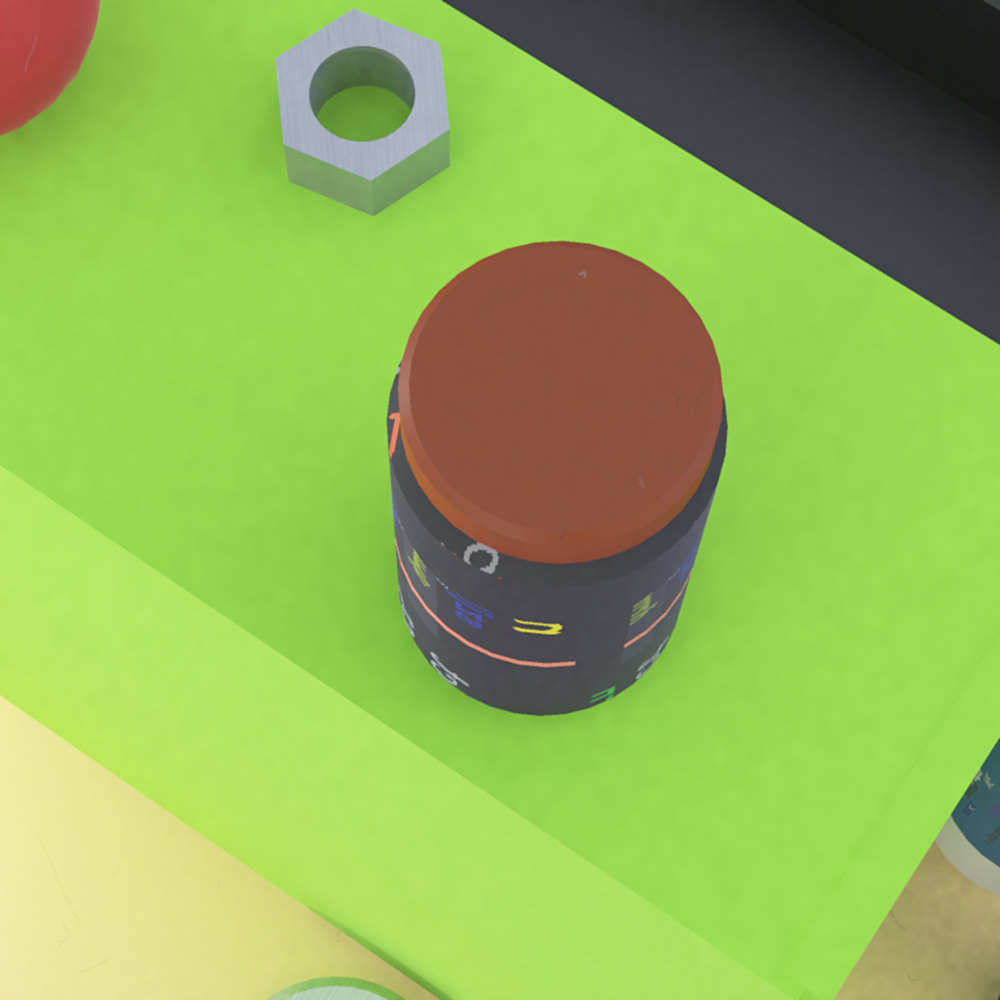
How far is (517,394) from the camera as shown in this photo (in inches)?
18.86

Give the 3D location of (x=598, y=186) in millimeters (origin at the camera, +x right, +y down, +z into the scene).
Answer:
(23, -75, 632)

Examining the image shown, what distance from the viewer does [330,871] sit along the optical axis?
0.865 metres

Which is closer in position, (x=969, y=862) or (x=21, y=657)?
(x=21, y=657)

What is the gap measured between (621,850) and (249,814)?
30.6 centimetres

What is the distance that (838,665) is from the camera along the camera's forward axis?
59.6 cm

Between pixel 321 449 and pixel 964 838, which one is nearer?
pixel 321 449

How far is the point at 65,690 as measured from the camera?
88.5 cm

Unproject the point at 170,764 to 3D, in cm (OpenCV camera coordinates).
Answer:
(-11.0, 8.8, 88.2)

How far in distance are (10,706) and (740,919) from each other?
503 millimetres

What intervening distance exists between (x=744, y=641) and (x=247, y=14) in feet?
0.641

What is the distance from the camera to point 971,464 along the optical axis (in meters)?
0.612

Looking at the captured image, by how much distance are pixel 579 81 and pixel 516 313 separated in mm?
257

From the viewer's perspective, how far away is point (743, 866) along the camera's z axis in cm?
58.2

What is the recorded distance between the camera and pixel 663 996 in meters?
0.674

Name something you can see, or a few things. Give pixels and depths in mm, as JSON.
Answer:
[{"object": "jar", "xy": [552, 473], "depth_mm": 474}]

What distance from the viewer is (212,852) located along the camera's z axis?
100.3 centimetres

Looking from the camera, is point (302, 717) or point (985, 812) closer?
point (302, 717)
